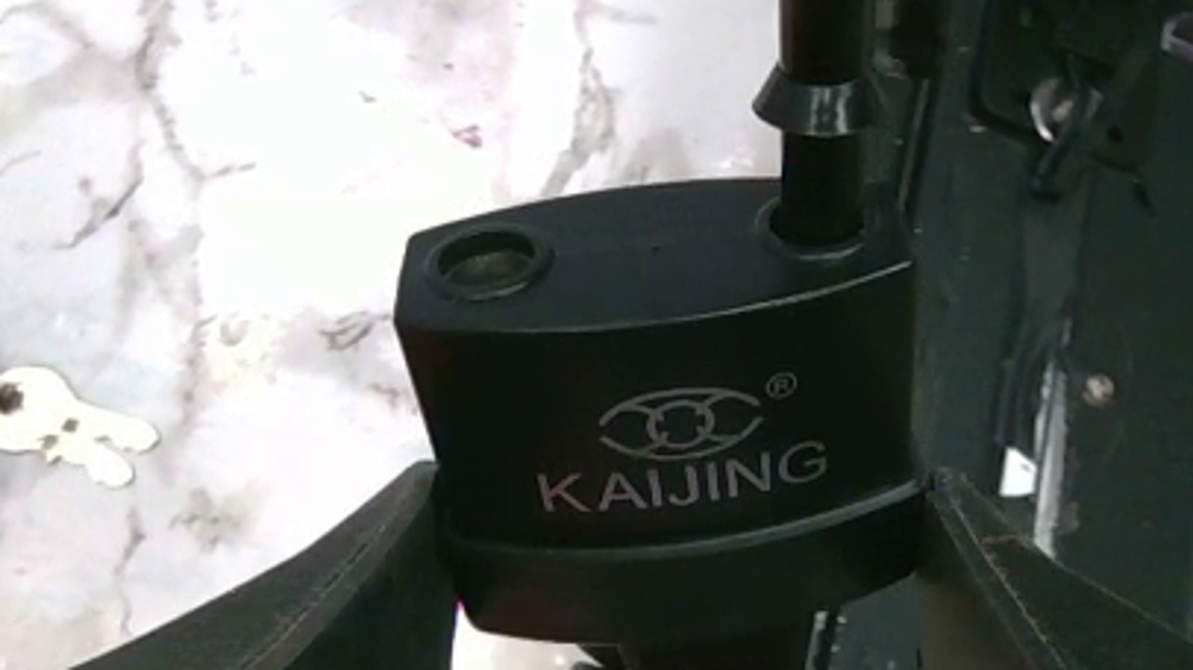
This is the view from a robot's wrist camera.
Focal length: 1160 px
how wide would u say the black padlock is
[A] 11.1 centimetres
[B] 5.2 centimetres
B
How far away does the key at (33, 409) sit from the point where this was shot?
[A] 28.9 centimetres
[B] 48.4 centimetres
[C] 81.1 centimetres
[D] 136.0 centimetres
A
